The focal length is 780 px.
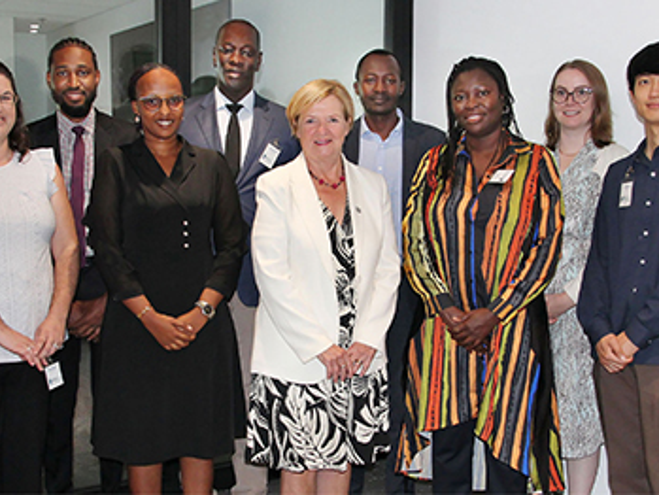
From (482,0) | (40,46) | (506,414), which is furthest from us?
(482,0)

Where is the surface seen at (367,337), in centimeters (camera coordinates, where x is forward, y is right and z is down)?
(280, 14, 32)

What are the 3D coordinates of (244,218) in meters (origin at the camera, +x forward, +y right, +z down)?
(3.34, -0.36, -0.13)

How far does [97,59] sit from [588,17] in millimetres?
2377

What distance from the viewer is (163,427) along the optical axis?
2867 millimetres

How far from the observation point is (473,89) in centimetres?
284

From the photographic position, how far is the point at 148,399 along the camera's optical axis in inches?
112

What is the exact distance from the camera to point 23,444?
111 inches

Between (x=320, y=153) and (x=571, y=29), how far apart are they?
1.82m

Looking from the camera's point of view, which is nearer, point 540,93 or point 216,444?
point 216,444

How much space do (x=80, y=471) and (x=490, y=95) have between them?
2.74m

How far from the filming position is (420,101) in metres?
4.82

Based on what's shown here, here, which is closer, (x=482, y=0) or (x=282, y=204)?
(x=282, y=204)

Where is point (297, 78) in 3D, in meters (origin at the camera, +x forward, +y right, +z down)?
(4.58, -0.19, -0.99)

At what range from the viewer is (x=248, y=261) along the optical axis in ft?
10.5

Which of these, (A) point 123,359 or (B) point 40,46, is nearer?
(A) point 123,359

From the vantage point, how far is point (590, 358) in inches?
118

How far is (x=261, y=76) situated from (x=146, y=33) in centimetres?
72

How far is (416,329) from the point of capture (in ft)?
10.3

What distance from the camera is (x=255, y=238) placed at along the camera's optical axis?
2.83 m

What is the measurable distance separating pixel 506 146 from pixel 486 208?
28cm

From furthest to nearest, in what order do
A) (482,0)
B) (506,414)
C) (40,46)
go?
1. (482,0)
2. (40,46)
3. (506,414)

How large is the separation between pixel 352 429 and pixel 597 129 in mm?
1542
